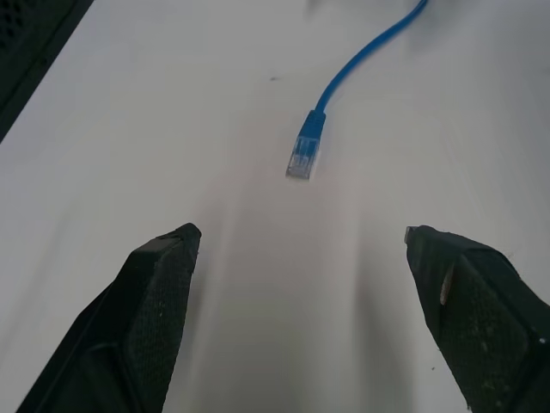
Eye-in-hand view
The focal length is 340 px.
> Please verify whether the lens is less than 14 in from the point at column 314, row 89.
Yep
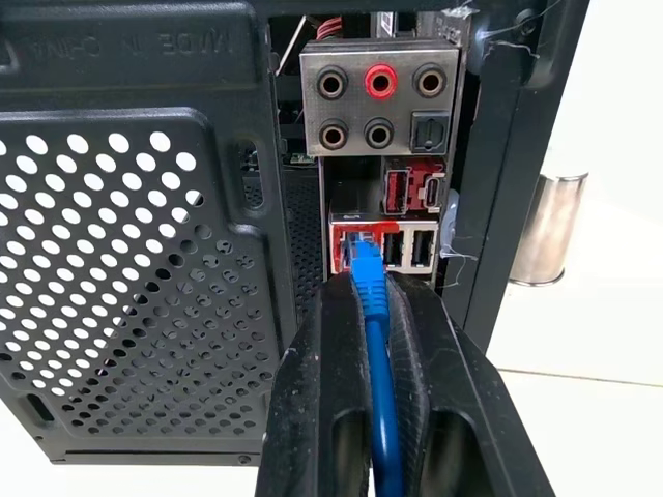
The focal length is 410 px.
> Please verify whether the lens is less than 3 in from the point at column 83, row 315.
Nope
